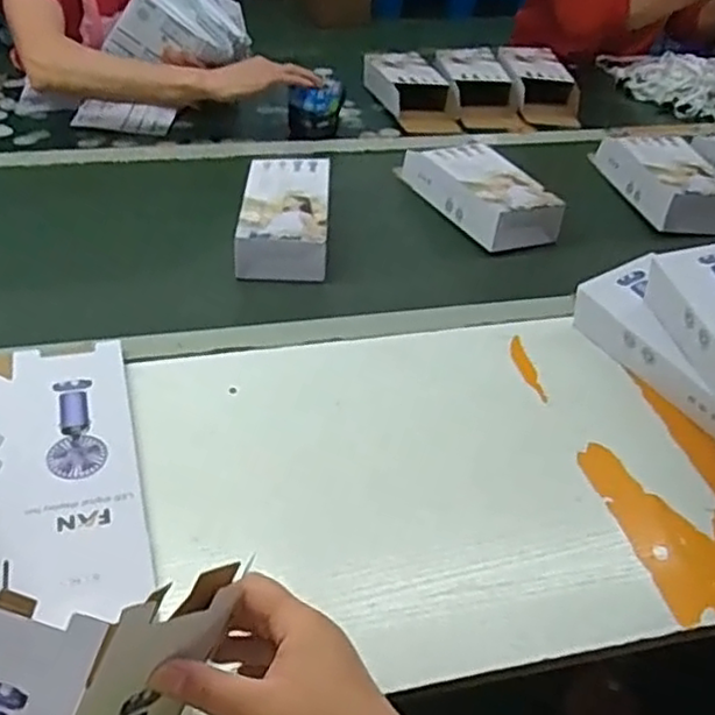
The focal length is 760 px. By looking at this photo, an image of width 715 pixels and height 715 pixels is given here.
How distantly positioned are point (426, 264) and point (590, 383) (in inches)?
9.57

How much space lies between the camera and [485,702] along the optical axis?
1.170 metres

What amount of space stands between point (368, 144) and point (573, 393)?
0.546 m

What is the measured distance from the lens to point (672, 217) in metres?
0.893

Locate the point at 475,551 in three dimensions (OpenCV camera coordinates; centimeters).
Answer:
(9.0, 14.7, 57.7)

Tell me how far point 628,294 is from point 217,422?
1.307ft

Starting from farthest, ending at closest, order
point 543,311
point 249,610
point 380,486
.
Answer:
point 543,311 > point 380,486 > point 249,610

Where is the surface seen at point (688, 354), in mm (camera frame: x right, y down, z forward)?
(281, -2, 645)

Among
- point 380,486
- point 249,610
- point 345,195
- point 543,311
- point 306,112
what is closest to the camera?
point 249,610

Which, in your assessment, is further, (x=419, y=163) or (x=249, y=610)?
(x=419, y=163)

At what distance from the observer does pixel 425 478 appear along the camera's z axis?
2.086 ft

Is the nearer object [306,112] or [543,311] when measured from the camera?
[543,311]

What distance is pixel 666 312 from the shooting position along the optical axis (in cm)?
66.9

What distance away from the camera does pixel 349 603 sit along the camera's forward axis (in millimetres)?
538

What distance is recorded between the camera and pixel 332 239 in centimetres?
86.7

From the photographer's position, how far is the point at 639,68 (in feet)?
4.289

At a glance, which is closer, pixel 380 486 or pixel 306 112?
pixel 380 486

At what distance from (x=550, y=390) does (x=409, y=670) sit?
29.9cm

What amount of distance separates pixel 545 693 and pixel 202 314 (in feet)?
2.567

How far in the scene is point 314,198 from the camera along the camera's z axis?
847mm

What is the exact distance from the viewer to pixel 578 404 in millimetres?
683

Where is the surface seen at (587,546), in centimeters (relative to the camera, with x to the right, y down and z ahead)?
(17.3, 14.3, 57.4)

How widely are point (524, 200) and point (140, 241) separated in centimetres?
48.8
